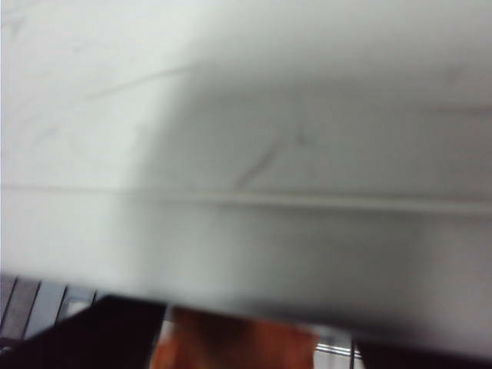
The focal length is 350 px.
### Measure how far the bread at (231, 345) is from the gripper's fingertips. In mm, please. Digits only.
39

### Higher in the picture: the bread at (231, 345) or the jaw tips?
the jaw tips

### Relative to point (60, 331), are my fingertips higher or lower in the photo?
higher

